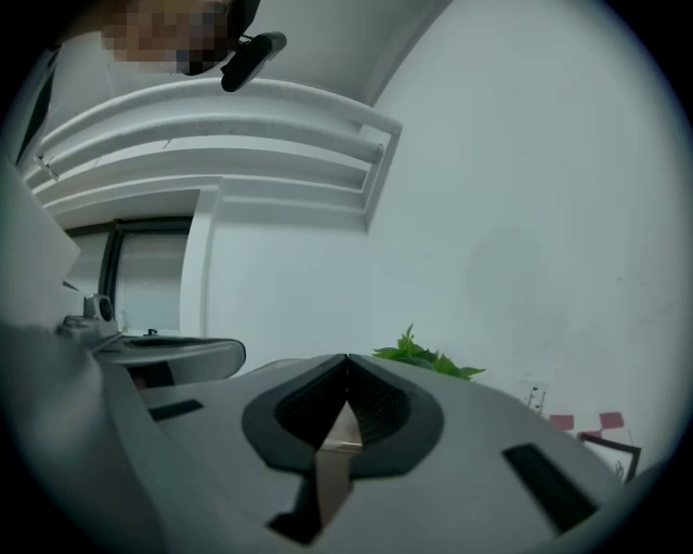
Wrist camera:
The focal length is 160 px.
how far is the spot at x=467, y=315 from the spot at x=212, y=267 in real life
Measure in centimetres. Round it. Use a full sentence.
As the crow flies, the spot at x=212, y=267 to the spot at x=467, y=315 is 103 centimetres.

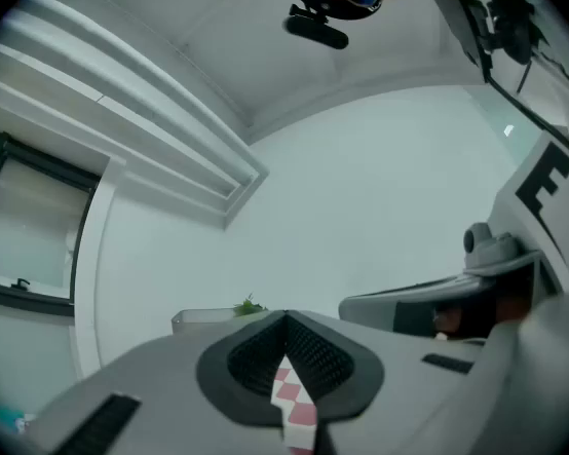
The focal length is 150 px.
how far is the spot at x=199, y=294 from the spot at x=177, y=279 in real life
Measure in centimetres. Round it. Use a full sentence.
As the crow flies, the spot at x=177, y=279 to the spot at x=199, y=294 is 21 centimetres.

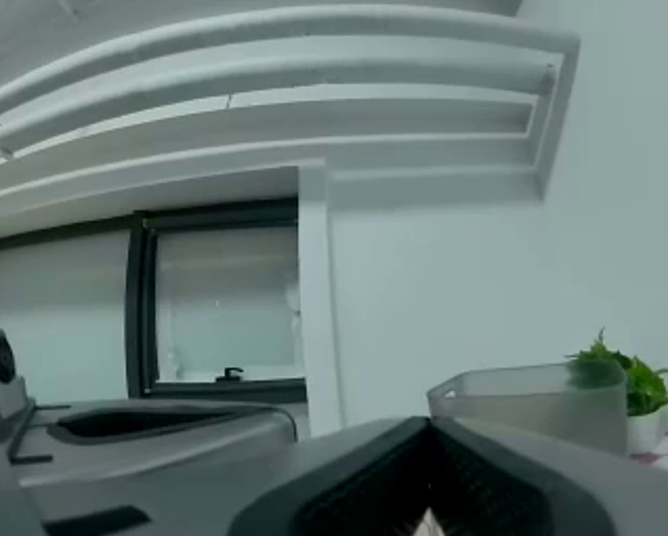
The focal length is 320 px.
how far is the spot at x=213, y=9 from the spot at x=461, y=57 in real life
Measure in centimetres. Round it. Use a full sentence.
As the crow flies, the spot at x=461, y=57 to the spot at x=213, y=9 is 142 centimetres.

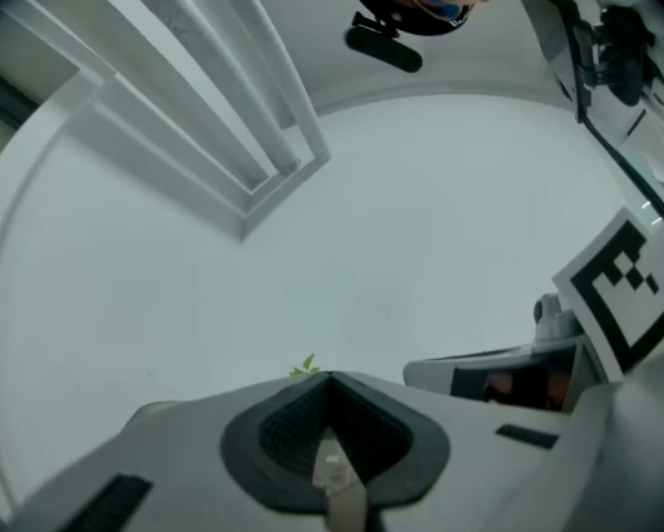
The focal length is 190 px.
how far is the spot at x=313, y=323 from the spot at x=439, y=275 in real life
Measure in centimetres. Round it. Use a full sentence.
As the crow flies, the spot at x=439, y=275 to the spot at x=313, y=323 is 48 centimetres.

